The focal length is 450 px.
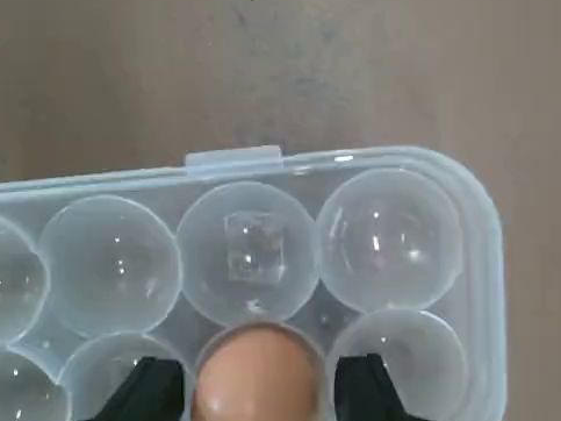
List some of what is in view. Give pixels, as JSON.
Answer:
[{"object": "clear tray cups", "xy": [253, 249]}]

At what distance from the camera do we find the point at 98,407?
164mm

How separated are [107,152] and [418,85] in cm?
12.3

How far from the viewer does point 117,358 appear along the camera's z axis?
0.163m

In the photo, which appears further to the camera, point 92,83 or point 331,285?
point 92,83

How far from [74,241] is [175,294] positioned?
40 millimetres

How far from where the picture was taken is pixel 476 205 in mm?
137

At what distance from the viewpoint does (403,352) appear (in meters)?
0.159

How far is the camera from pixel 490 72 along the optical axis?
17.0 centimetres

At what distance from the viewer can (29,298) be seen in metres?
0.162

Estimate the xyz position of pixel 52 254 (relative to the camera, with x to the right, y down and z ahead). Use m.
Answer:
(-0.079, 0.015, 0.157)

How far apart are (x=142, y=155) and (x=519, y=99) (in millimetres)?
147

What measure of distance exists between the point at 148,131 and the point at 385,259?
4.03 inches

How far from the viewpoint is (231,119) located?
0.175 m

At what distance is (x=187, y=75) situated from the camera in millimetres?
174

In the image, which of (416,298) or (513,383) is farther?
(513,383)

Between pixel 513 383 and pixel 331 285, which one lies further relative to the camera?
pixel 513 383

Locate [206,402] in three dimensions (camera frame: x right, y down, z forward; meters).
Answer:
(-0.024, 0.061, 0.141)
